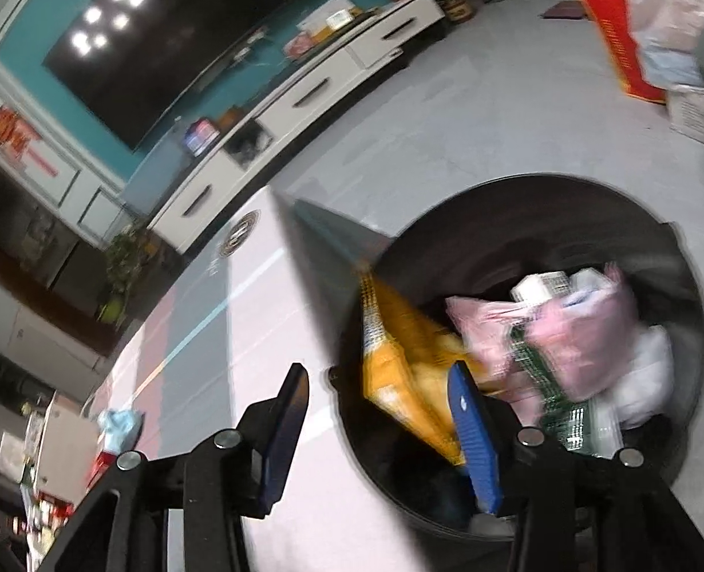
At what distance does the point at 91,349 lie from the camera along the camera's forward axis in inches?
96.41

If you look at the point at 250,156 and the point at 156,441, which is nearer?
the point at 156,441

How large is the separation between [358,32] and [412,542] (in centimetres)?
201.0

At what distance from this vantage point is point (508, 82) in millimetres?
1037

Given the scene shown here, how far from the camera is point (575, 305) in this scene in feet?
0.521

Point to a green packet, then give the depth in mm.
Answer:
[552, 401], 185 mm

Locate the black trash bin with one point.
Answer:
[690,310]

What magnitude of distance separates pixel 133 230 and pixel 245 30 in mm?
1337

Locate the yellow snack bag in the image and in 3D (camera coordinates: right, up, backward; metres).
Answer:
(399, 350), at (0.026, -0.036, -0.195)

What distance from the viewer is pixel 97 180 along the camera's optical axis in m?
1.734

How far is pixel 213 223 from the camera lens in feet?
6.200

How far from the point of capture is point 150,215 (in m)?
1.782

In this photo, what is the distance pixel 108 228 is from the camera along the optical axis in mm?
1934

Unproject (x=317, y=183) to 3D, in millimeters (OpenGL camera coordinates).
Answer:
(-150, 436, -1463)

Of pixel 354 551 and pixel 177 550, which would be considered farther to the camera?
pixel 177 550

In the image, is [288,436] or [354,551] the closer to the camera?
[288,436]

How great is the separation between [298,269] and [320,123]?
171.0 cm

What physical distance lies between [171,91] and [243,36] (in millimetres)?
503

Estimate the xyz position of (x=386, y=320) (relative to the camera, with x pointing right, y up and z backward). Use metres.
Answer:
(0.021, -0.021, -0.213)

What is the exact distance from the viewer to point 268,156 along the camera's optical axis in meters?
1.769
